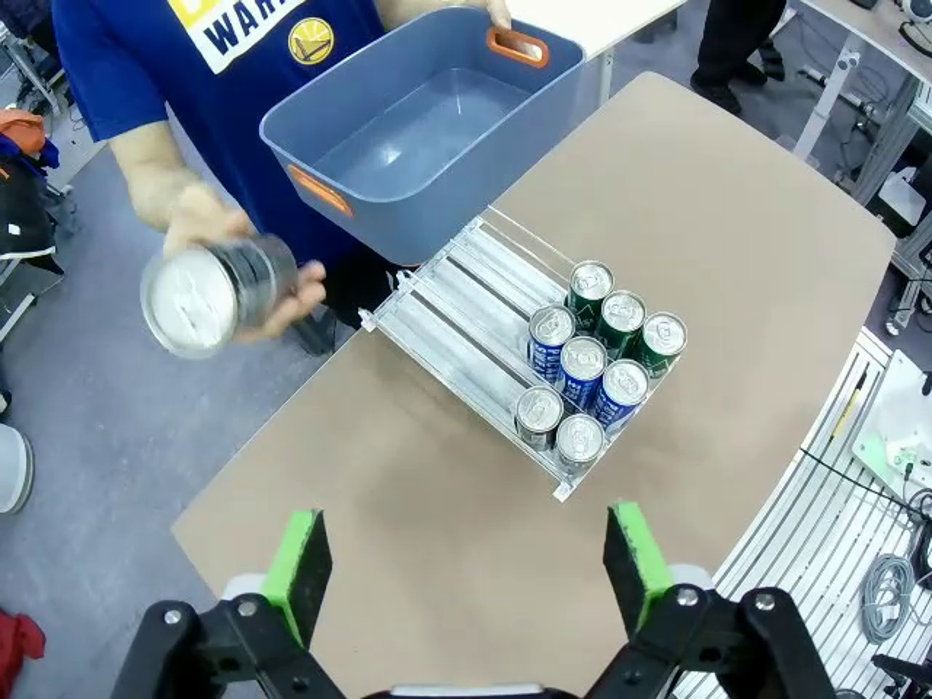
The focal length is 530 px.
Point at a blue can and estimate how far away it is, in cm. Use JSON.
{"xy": [584, 357], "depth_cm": 55.7}
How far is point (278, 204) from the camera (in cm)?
71.3
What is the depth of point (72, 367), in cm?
183.7
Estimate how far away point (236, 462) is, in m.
0.707
